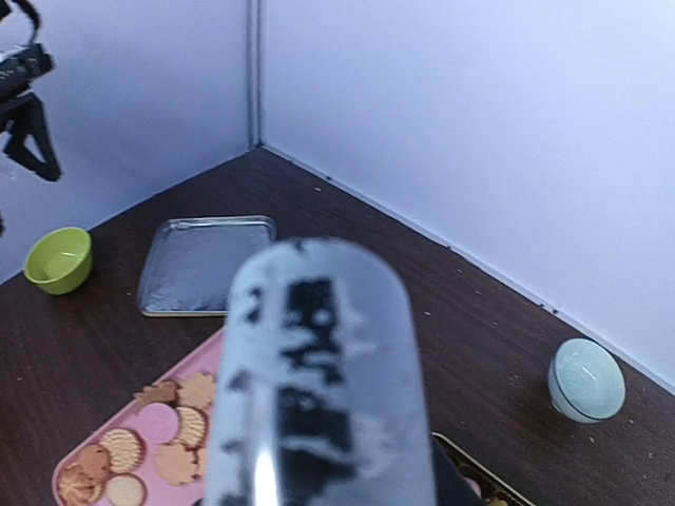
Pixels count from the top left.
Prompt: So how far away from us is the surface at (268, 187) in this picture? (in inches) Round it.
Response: I'd estimate 25 in.

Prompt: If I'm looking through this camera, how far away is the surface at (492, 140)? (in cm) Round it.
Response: That's 46 cm.

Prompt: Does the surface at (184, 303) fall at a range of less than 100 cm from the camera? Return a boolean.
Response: True

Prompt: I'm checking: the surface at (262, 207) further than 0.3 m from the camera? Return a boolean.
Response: True

